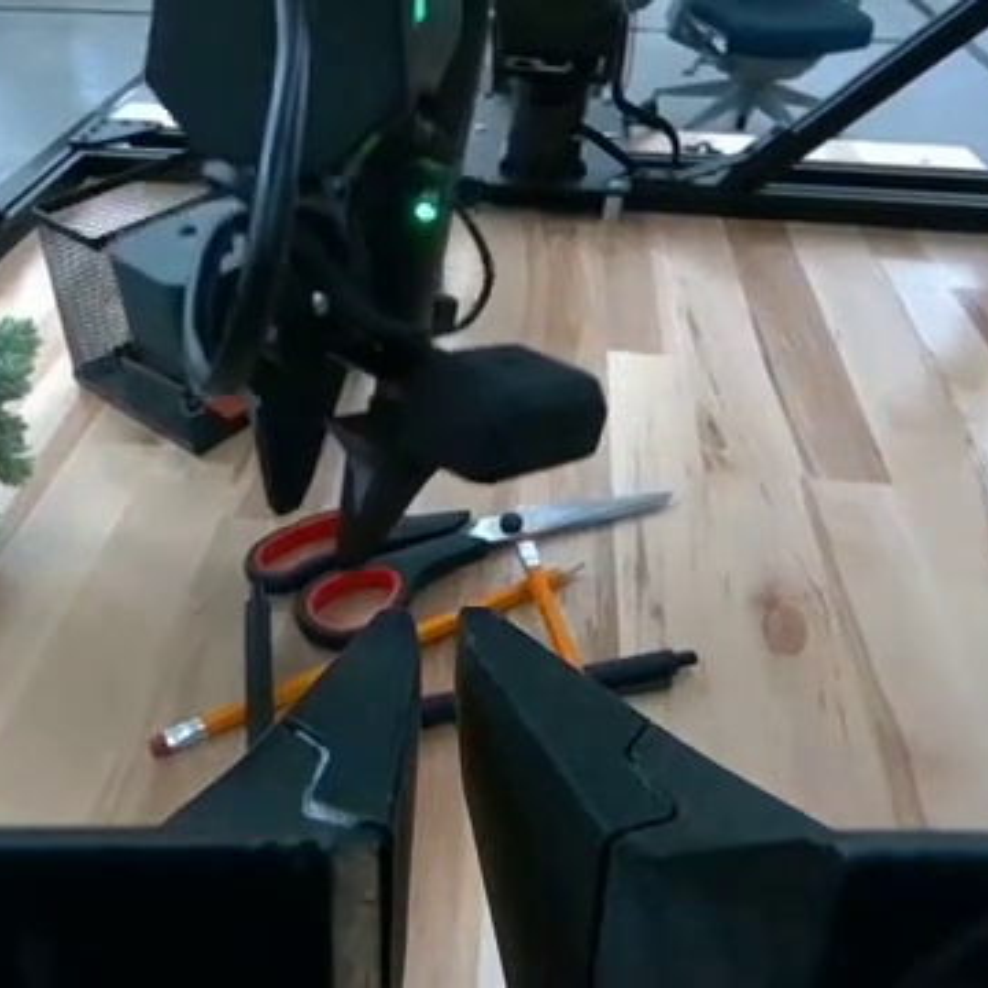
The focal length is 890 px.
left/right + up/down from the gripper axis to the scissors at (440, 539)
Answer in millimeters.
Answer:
19 right; 91 down
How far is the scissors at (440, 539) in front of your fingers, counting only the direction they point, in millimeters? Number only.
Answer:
261
